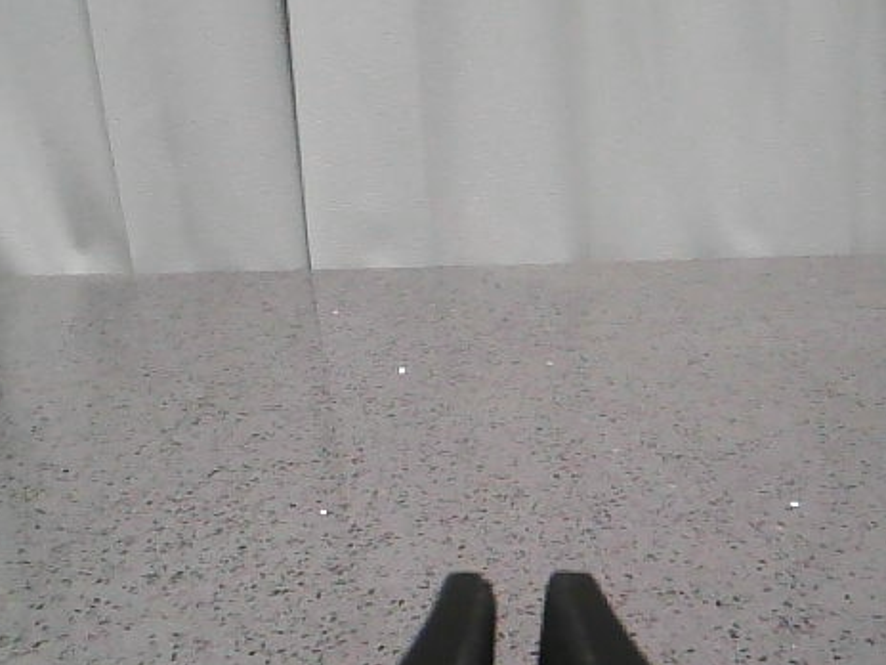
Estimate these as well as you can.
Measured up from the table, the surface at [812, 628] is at 0.0 cm.
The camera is 16.9 cm above the table.
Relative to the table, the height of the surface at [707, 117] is 9.0 cm.
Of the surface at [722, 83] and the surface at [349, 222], the surface at [722, 83] is higher.
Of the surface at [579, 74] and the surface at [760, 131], the surface at [760, 131] is lower.
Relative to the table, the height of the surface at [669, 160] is 6.3 cm.
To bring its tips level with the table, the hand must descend 9.5 cm.
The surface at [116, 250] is 1.7 cm above the table.
